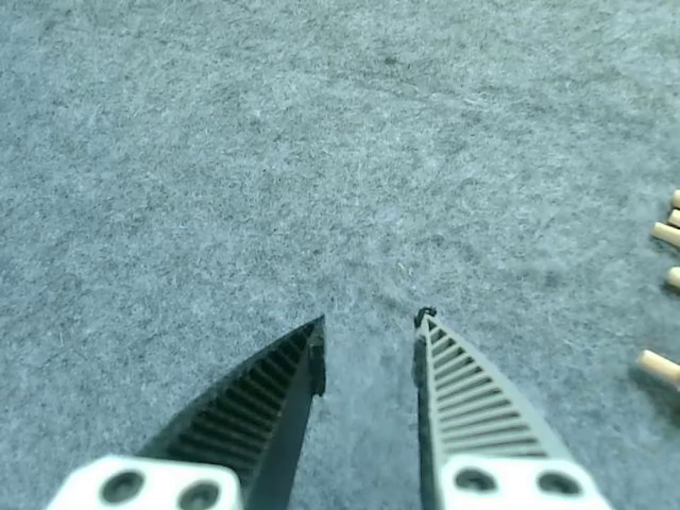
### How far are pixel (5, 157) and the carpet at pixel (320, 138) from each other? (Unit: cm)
approx 16.3 cm

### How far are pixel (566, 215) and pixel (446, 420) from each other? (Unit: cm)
approx 9.9 cm

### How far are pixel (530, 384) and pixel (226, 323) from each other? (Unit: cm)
approx 10.6 cm

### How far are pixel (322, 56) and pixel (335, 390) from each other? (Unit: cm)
approx 14.2 cm

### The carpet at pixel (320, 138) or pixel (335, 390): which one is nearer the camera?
Pixel (335, 390) is closer to the camera.

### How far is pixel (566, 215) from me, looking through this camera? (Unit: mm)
Somewhere near 161 mm.

